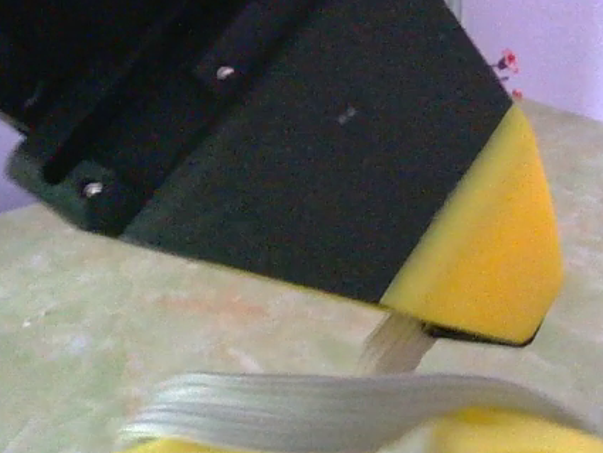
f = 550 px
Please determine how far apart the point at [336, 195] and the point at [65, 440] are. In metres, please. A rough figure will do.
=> Just about 0.25m.
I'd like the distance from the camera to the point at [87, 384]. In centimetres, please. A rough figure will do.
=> 30cm or so.
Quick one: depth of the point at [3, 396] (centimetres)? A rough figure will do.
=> Roughly 30cm from the viewpoint.
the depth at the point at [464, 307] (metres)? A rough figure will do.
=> Looks like 0.08m.
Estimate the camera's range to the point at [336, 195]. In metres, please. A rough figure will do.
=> Somewhere near 0.07m.
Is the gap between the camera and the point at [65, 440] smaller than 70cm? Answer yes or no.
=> Yes
